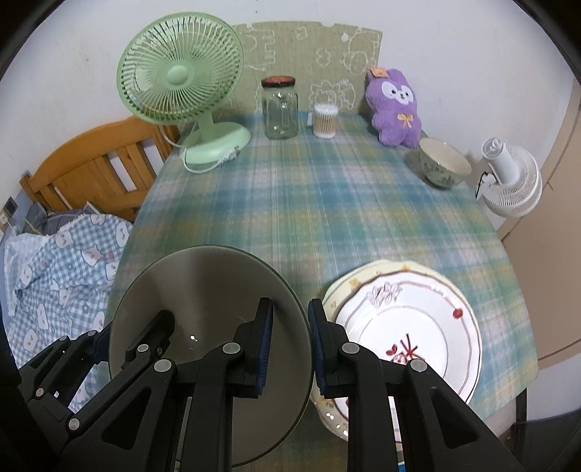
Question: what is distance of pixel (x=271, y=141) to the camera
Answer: ~46.6 centimetres

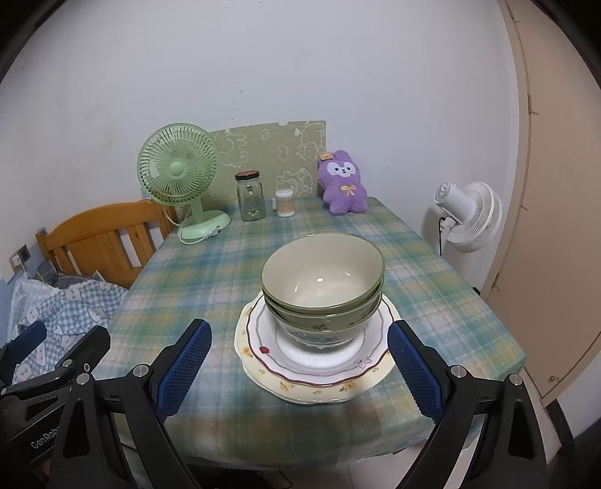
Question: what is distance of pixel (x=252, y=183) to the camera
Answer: ~62.5 centimetres

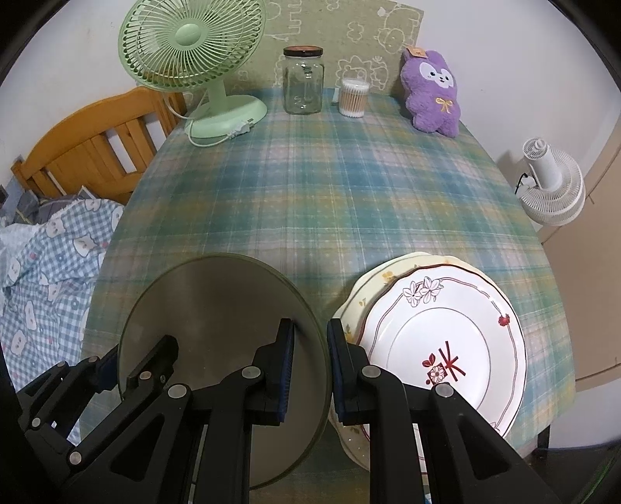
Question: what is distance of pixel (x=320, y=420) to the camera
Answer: ~8.9 centimetres

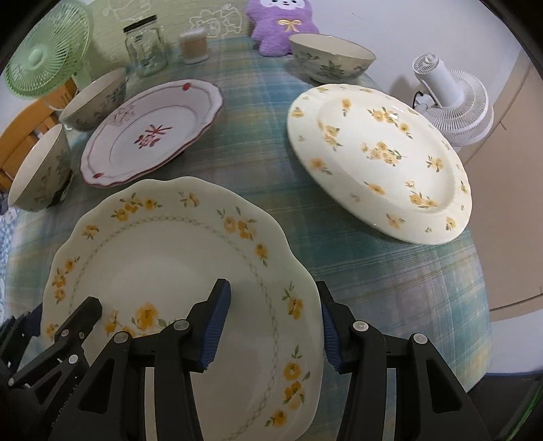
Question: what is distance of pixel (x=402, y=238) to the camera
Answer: ~12.0 centimetres

